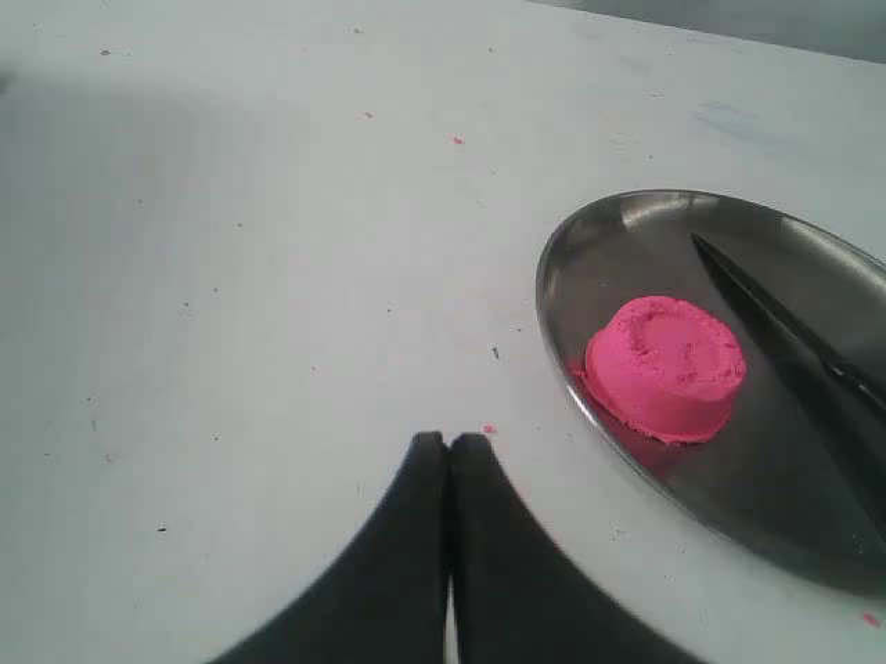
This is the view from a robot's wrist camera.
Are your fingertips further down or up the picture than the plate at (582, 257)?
Down
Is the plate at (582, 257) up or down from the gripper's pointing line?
Down
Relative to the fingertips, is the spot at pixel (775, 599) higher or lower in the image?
Lower
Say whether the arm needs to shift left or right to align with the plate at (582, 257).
Right
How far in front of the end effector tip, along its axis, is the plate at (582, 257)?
27.5 cm
